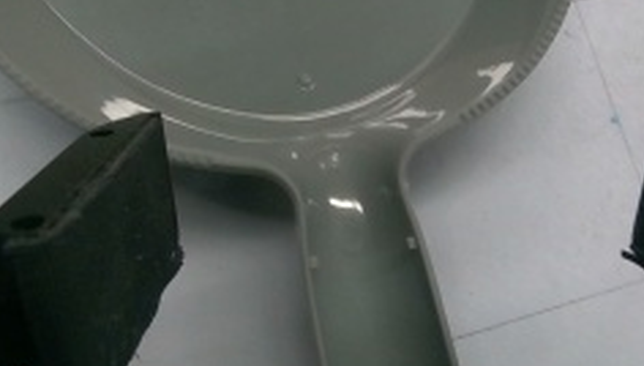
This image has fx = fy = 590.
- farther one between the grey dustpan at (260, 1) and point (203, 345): The grey dustpan at (260, 1).
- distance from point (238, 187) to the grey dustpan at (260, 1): 0.057 metres.
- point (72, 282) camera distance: 0.072 metres.
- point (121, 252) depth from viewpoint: 0.083 metres.
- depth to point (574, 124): 0.175 metres.
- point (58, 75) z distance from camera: 0.165 metres.
